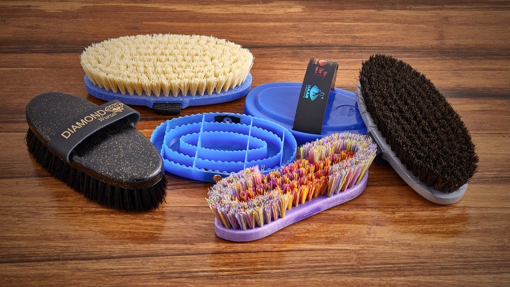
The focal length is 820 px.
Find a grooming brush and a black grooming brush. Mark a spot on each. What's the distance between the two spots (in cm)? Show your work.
Grooming brush: at (292, 187), depth: about 82.8 cm
Black grooming brush: at (416, 128), depth: about 89.8 cm
Gap in the image plane: about 15.2 cm
Depth gap = 89.8 - 82.8 = 7.0 cm
Straight-line distance = sqrt(gap in the image plane^2 + depth gap^2) = sqrt(15.2^2 + 7.0^2) = 16.7 cm
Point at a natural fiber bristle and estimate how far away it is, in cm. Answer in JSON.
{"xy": [166, 64], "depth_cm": 103.3}
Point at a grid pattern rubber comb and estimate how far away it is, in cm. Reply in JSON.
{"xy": [222, 144], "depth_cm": 93.6}
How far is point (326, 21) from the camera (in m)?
1.351
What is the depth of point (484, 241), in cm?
82.6
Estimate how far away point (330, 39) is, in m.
1.276
